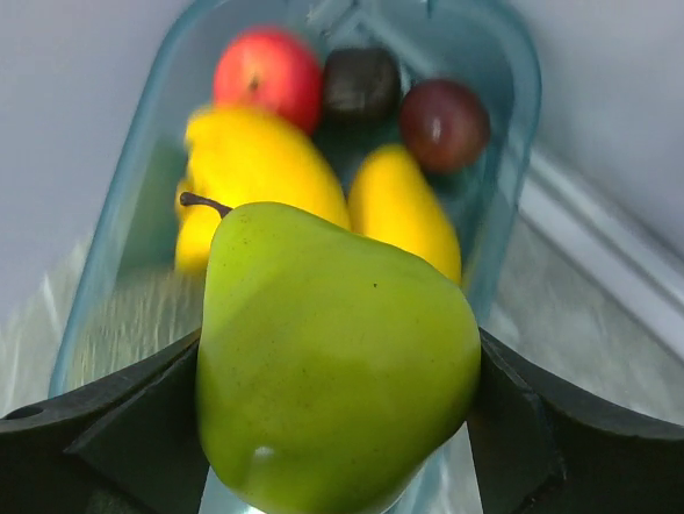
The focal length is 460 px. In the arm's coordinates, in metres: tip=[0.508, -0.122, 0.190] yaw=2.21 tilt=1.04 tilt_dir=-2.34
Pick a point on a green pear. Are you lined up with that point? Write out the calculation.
Green pear: at (328, 349)
Where the gripper would land if lowered straight down: (343, 333)
Error right in the image ≈ 0.014 m (as if seen from straight overhead; perspective puts the point's pixel left of the landing spot)
Error up in the image ≈ -0.004 m
Image right, in the arm's axes = (cos(yaw), sin(yaw)) = (cos(2.21), sin(2.21)) = (-0.597, 0.803)
Image up, in the arm's axes = (-sin(yaw), cos(yaw)) = (-0.803, -0.597)
Move = error right · image right + error up · image up = 0.014 · (-0.597, 0.803) + (-0.004) · (-0.803, -0.597) = (-0.005, 0.014) m
New position = tip + move = (0.508, -0.122) + (-0.005, 0.014) = (0.503, -0.108) m
Distance to move = √((-0.005)² + 0.014²) = 0.015 m
Lined up (within 0.02 m)? 0.015 < 0.02, so yes
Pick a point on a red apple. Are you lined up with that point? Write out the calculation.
Red apple: at (267, 71)
Where the gripper would land if lowered straight down: (343, 333)
Error right in the image ≈ -0.084 m
Error up in the image ≈ 0.167 m
Image right, in the arm's axes = (cos(yaw), sin(yaw)) = (cos(2.21), sin(2.21)) = (-0.597, 0.803)
Image up, in the arm's axes = (-sin(yaw), cos(yaw)) = (-0.803, -0.597)
Move = error right · image right + error up · image up = -0.084 · (-0.597, 0.803) + 0.167 · (-0.803, -0.597) = (-0.084, -0.167) m
New position = tip + move = (0.508, -0.122) + (-0.084, -0.167) = (0.424, -0.289) m
Distance to move = √((-0.084)² + (-0.167)²) = 0.187 m
Lined up (within 0.02 m)? 0.187 ≥ 0.02, so no
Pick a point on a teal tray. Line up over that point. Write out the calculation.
Teal tray: at (524, 104)
Where the gripper would land if lowered straight down: (343, 333)
Error right in the image ≈ 0.067 m
Error up in the image ≈ 0.121 m
Image right, in the arm's axes = (cos(yaw), sin(yaw)) = (cos(2.21), sin(2.21)) = (-0.597, 0.803)
Image up, in the arm's axes = (-sin(yaw), cos(yaw)) = (-0.803, -0.597)
Move = error right · image right + error up · image up = 0.067 · (-0.597, 0.803) + 0.121 · (-0.803, -0.597) = (-0.137, -0.018) m
New position = tip + move = (0.508, -0.122) + (-0.137, -0.018) = (0.371, -0.140) m
Distance to move = √((-0.137)² + (-0.018)²) = 0.138 m
Lined up to begin with (within 0.02 m)? 0.138 ≥ 0.02, so no
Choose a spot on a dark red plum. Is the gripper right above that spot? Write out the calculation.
Dark red plum: at (444, 122)
Where the gripper would land if lowered straight down: (343, 333)
Error right in the image ≈ 0.023 m
Error up in the image ≈ 0.130 m
Image right, in the arm's axes = (cos(yaw), sin(yaw)) = (cos(2.21), sin(2.21)) = (-0.597, 0.803)
Image up, in the arm's axes = (-sin(yaw), cos(yaw)) = (-0.803, -0.597)
Move = error right · image right + error up · image up = 0.023 · (-0.597, 0.803) + 0.130 · (-0.803, -0.597) = (-0.118, -0.059) m
New position = tip + move = (0.508, -0.122) + (-0.118, -0.059) = (0.390, -0.181) m
Distance to move = √((-0.118)² + (-0.059)²) = 0.132 m
Lined up (within 0.02 m)? 0.132 ≥ 0.02, so no
